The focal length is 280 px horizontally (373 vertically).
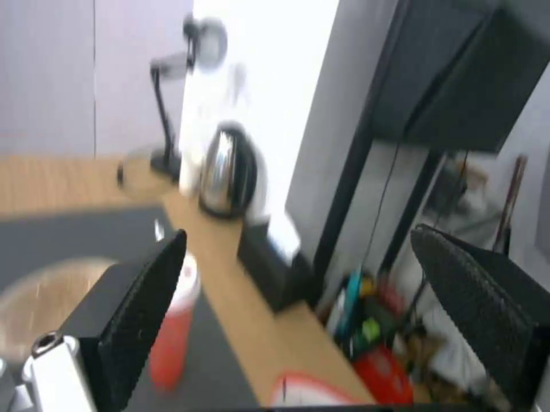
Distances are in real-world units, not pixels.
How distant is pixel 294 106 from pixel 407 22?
321mm

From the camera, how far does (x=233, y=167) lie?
909 mm

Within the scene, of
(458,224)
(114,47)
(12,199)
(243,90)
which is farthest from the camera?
(458,224)

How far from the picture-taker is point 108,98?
132.4 centimetres

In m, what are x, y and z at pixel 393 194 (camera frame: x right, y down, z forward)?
(0.470, -0.035, 1.106)

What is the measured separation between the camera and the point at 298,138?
803 millimetres

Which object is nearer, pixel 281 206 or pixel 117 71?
pixel 281 206

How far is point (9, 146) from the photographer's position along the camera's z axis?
1.266 meters

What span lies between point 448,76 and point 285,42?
440mm

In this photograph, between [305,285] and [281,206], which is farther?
[281,206]

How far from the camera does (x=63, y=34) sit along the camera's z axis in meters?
1.171

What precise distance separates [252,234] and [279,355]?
0.846 ft

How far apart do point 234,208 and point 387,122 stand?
1.719 ft

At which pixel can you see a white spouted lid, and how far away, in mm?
[187,280], 449 mm

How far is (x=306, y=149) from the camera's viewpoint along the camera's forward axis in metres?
0.815

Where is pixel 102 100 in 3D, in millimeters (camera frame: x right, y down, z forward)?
(-836, -380, 1322)

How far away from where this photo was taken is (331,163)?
2.912 ft

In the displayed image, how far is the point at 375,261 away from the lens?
1273 mm
